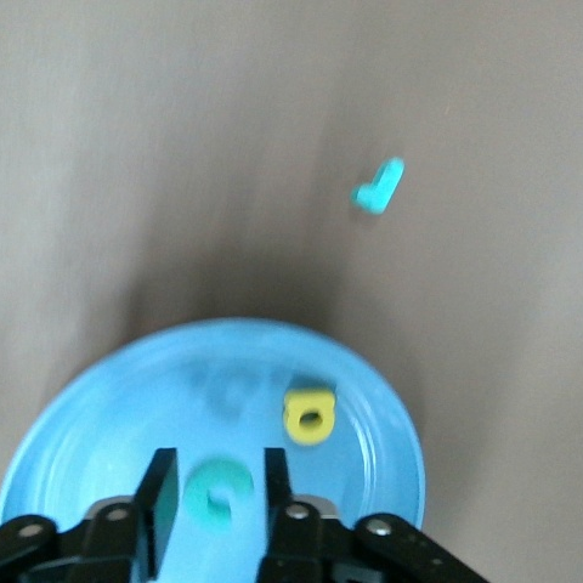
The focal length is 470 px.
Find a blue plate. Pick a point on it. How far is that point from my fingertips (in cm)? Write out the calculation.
Where the fingertips would meet: at (219, 474), depth ≈ 16.4 cm
Blue plate: at (198, 388), depth ≈ 22.0 cm
Forward = object depth - fingertip depth = 22.0 - 16.4 = 5.6 cm
Right of the fingertips ≈ -1.3 cm
Down from the fingertips ≈ -2.0 cm
Total distance = √(forward² + right² + down²) = √(5.6² + (-1.3)² + (-2.0)²) = 6.1 cm
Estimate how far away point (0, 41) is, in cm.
18.3
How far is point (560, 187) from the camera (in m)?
0.246
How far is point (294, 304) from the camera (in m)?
0.227
